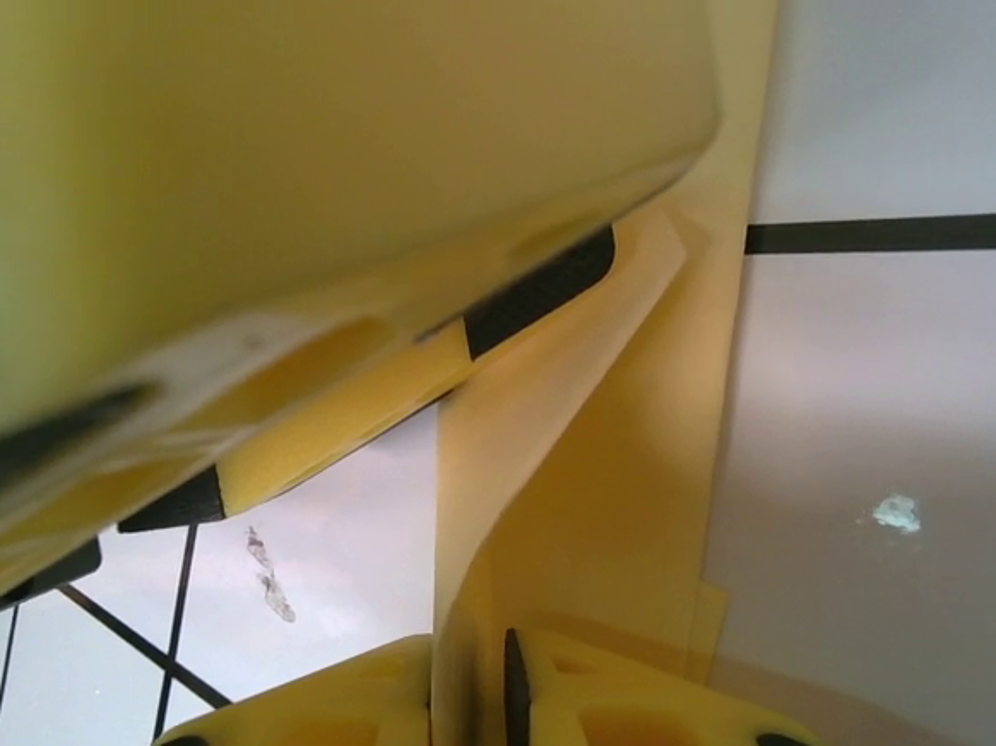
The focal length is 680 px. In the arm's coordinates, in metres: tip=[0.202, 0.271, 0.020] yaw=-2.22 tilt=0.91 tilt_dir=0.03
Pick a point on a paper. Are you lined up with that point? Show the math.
Paper: pixel (603, 464)
Spot straight below the gripper: (479, 667)
Offset right in the picture ~ 0.016 m
Offset up in the picture ~ 0.027 m
Picture right, in the arm's axes = (cos(yaw), sin(yaw)) = (cos(-2.22), sin(-2.22)) = (-0.605, -0.797)
Picture up, in the arm's axes = (-sin(yaw), cos(yaw)) = (0.797, -0.605)
Move = offset right * picture right + offset up * picture up = 0.016 * (-0.605, -0.797) + 0.027 * (0.797, -0.605) = (0.012, -0.029) m
Goal = tip + move = (0.202, 0.271) + (0.012, -0.029) = (0.214, 0.242) m
Length of the move = sqrt(0.012**2 + (-0.029)**2) = 0.031 m
Lined up (within 0.02 m)? 0.031 >= 0.02, so no
